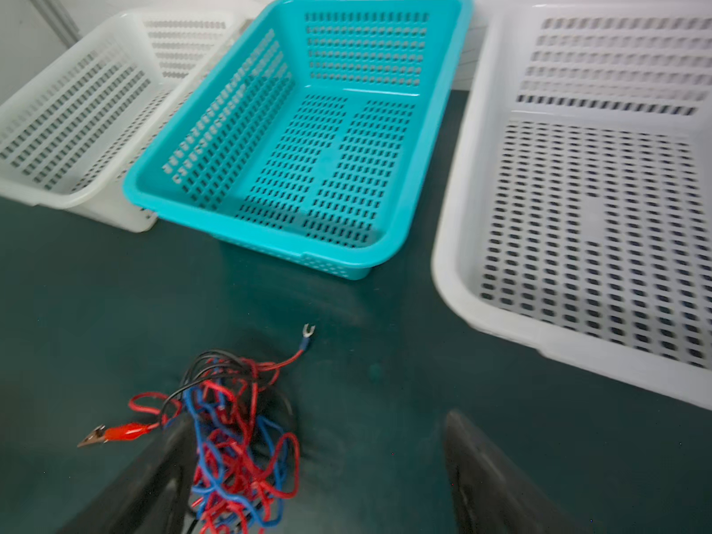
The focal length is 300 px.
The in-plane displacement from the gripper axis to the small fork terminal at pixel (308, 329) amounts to 0.01 metres left and 0.10 metres down.
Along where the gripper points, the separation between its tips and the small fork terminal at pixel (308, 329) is 0.17 metres.
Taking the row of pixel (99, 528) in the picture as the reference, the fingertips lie above it.
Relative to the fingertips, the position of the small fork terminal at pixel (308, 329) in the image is higher.
